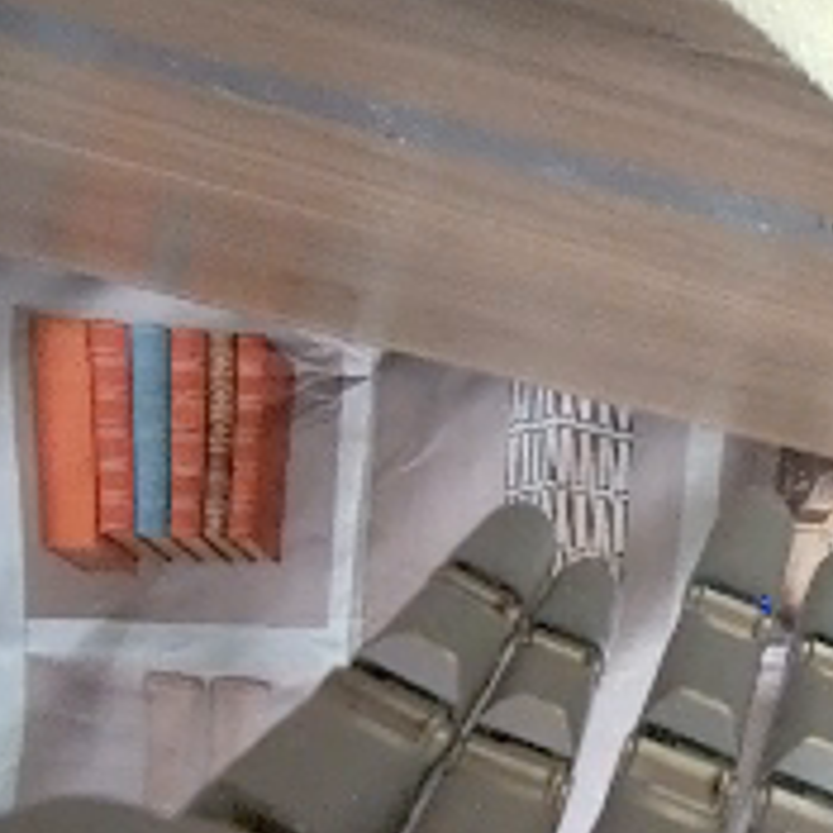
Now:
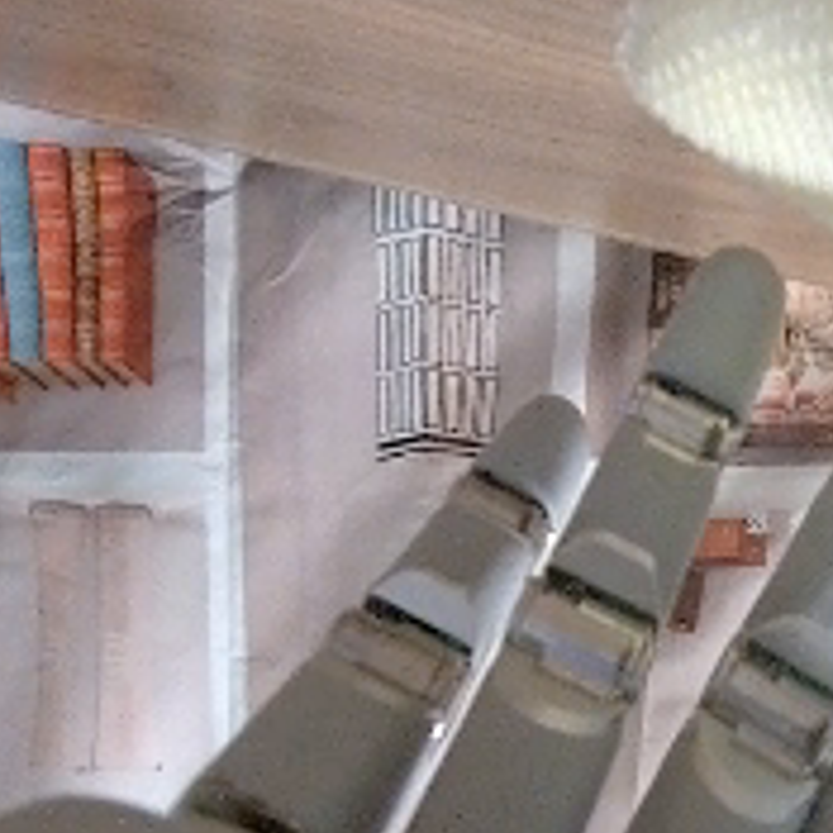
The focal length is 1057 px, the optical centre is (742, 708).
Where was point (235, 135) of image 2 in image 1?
[374, 328]
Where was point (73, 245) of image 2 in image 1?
[208, 424]
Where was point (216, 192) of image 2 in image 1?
[354, 378]
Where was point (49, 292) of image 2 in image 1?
[180, 469]
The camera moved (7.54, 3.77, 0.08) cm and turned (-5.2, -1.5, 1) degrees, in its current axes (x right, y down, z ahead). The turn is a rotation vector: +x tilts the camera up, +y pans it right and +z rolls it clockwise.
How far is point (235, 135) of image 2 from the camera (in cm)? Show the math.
Match in image 1: (374, 328)
Lens distortion: small, but non-square pixels can throw off triangulation
Depth by eye ≈ 46.7 cm
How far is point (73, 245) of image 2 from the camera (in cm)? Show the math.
Match in image 1: (208, 424)
Lens distortion: small, but non-square pixels can throw off triangulation
Depth by eye ≈ 53.0 cm
